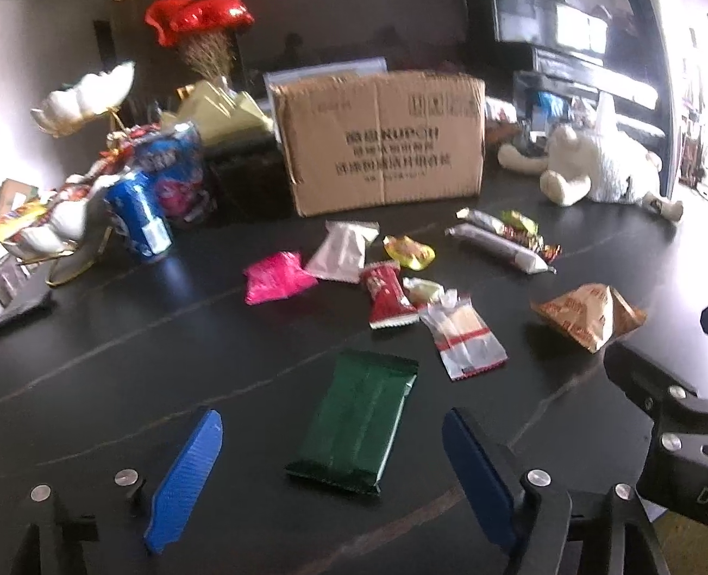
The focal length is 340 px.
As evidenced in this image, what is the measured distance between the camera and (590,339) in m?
0.174

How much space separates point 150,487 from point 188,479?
0.015m

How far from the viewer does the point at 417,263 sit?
28.1 centimetres

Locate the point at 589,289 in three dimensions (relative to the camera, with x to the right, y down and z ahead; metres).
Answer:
(0.172, -0.003, 0.199)

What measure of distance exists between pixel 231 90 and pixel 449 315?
1626 mm

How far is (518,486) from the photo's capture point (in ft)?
0.211

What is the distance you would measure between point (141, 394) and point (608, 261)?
0.459m

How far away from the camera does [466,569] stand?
4.29 inches

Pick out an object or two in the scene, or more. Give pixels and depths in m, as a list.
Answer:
- green packet [355,423]: 0.171 m
- desk [117,387]: 0.209 m

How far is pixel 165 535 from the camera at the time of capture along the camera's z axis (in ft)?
0.170

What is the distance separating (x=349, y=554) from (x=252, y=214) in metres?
0.393

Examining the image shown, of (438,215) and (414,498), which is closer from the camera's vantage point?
(414,498)

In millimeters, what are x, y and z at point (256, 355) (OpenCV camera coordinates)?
(-70, 48, 229)

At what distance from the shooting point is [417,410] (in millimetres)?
185

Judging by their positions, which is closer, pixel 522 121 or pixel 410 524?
pixel 410 524

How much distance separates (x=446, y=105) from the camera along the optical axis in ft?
1.057

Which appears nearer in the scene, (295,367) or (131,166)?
(295,367)

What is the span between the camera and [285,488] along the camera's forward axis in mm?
152
